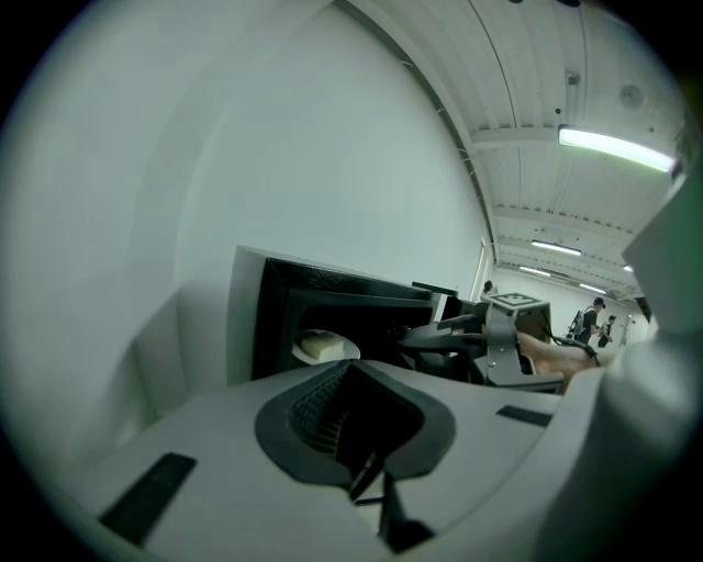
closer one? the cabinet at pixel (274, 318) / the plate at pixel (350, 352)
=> The cabinet.
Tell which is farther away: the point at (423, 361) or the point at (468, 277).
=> The point at (468, 277).
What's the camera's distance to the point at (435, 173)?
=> 1096 mm.
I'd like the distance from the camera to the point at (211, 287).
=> 418 mm.
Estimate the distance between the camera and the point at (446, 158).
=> 1191 mm.
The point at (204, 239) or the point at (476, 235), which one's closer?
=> The point at (204, 239).
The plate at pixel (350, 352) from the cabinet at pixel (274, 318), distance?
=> 250 mm.
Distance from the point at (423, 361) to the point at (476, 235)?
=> 2835 mm.
